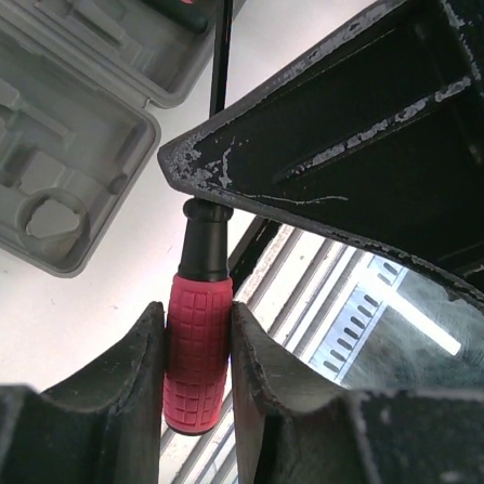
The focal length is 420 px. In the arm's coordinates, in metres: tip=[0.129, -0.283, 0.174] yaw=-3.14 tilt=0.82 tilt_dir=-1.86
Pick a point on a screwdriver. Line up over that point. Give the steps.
Screwdriver: at (199, 336)
Spot straight below the gripper: (198, 313)
Error right in the image ≈ -0.005 m
Error up in the image ≈ -0.004 m
Image right, in the arm's axes = (cos(yaw), sin(yaw)) = (cos(-3.14), sin(-3.14)) = (-1.000, -0.002)
Image up, in the arm's axes = (-sin(yaw), cos(yaw)) = (0.002, -1.000)
Move = error right × image right + error up × image up = -0.005 × (-1.000, -0.002) + (-0.004) × (0.002, -1.000) = (0.005, 0.004) m
Goal = tip + move = (0.129, -0.283) + (0.005, 0.004) = (0.134, -0.279) m
Length of the move = √(0.005² + 0.004²) = 0.006 m
Lined up already (within 0.02 m)? 0.006 < 0.02, so yes
